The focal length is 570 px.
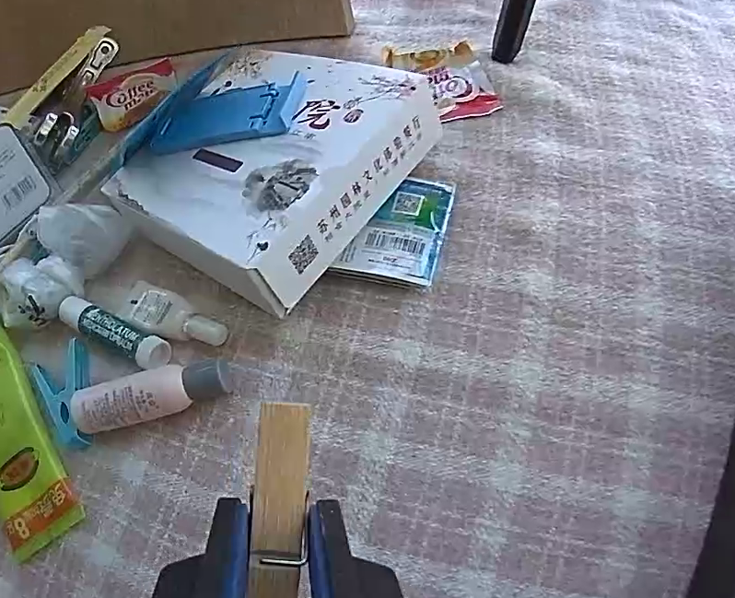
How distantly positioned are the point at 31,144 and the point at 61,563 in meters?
0.254

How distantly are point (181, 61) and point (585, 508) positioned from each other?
37.5 centimetres

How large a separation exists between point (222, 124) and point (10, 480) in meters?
0.192

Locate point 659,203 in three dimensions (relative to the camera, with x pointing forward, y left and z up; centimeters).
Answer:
(23.6, -13.6, 4.7)

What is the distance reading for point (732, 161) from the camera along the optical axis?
9.50 inches

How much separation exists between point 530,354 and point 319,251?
0.091m

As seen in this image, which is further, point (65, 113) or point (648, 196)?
point (65, 113)

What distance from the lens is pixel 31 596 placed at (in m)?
0.190

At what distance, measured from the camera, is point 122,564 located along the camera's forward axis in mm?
194

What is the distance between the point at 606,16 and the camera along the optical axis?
31.5 cm

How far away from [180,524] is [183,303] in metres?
0.097

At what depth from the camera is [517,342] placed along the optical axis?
8.49 inches

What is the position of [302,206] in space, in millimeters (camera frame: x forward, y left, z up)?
(209, 24, 34)

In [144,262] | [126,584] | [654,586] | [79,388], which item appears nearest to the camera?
[654,586]

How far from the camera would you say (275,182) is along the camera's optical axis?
8.63 inches

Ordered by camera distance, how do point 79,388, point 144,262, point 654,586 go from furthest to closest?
point 144,262 > point 79,388 > point 654,586

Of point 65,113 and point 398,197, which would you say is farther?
point 65,113

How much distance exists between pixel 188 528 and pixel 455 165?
0.657ft

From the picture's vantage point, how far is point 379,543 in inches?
7.28

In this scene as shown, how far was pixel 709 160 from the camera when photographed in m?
0.244

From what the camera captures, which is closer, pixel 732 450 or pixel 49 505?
pixel 732 450

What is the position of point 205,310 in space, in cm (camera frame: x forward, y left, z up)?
(25.0, 7.3, -0.5)

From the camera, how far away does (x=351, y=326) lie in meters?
0.232
